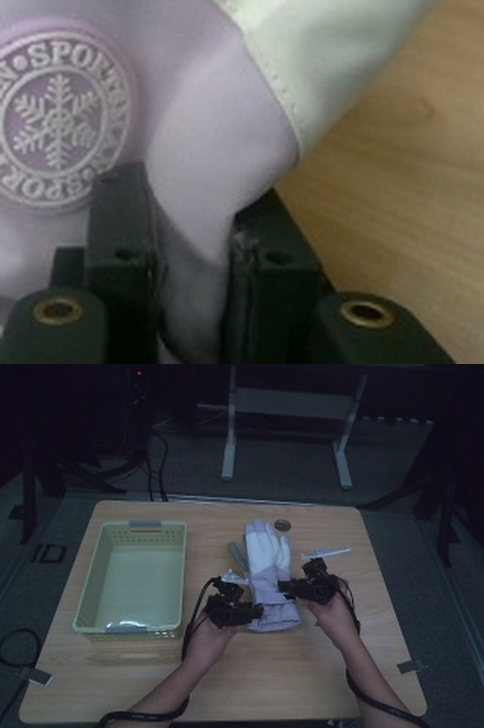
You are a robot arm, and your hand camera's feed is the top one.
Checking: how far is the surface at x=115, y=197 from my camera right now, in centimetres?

Seen from the camera, the surface at x=115, y=197 lies at a depth of 9.1 cm.

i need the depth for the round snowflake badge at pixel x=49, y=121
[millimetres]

The round snowflake badge at pixel x=49, y=121 has a depth from the camera of 89 mm.

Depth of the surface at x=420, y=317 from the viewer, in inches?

Measured from the camera, the surface at x=420, y=317 is 7.2 in away.

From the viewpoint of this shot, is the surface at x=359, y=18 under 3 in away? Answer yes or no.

No.

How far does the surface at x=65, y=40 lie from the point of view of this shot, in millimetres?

The z-distance from the camera to the surface at x=65, y=40 is 85 mm.

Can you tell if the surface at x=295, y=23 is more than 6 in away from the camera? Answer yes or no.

No.

